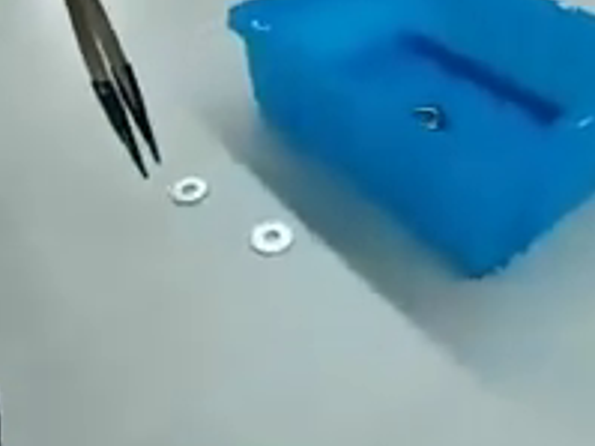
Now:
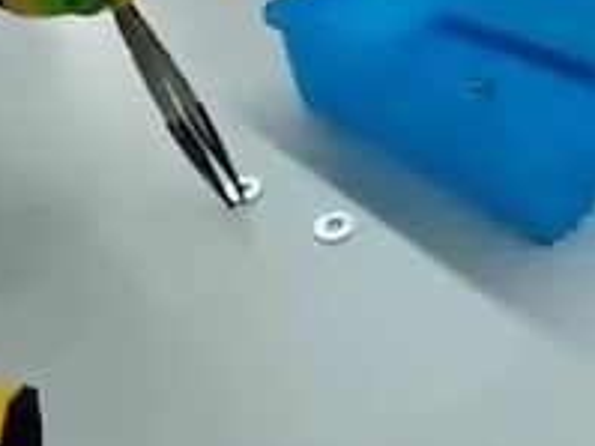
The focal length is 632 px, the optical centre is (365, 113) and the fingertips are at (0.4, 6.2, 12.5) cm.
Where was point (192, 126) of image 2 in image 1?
[121, 94]
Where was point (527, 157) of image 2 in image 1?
[470, 189]
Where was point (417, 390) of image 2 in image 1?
[333, 409]
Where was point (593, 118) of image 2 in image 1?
[542, 156]
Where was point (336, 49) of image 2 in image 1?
[296, 60]
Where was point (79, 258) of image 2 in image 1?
[24, 245]
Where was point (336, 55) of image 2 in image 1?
[295, 66]
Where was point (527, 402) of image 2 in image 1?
[442, 432]
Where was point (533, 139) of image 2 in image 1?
[479, 171]
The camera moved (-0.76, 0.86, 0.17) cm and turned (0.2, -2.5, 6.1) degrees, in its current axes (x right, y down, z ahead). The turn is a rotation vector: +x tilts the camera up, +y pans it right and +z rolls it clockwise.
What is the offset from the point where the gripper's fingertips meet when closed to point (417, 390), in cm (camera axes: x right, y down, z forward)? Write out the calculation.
In image 1: (333, 409)
Lens distortion: too large to triangulate
Depth ~ 16.9 cm
Right of the camera ~ 1.5 cm
Down from the camera ~ 8.0 cm
From the fingertips = (right, down, depth) - fingertips = (1.5, 8.0, 16.9) - (0.4, 6.2, 12.5) = (1.1, 1.8, 4.4) cm
Between the fingers? no
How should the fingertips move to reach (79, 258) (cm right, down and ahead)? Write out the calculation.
In image 1: (24, 245)
Lens distortion: too large to triangulate
Depth ~ 23.8 cm
Right of the camera ~ -11.9 cm
Down from the camera ~ 6.0 cm
From the fingertips = (right, down, depth) - fingertips = (-11.9, 6.0, 23.8) - (0.4, 6.2, 12.5) = (-12.3, -0.2, 11.3) cm
Between the fingers? no
